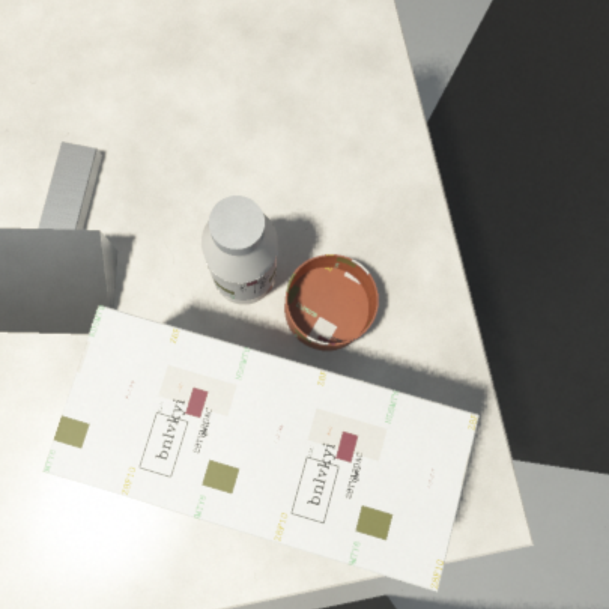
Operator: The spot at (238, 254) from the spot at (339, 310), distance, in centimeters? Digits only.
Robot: 11.7
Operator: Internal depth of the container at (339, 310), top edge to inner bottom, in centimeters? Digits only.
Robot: 2.9
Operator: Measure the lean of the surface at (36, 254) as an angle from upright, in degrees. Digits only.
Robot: 53
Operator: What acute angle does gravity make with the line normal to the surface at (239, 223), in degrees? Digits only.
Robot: 0
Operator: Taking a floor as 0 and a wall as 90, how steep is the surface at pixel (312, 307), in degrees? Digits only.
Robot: 0
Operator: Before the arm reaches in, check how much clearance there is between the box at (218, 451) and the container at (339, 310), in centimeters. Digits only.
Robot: 2.4
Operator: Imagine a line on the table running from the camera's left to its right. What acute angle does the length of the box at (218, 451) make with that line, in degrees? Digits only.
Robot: 16
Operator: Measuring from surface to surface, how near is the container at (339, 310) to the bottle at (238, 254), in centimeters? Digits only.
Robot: 1.1
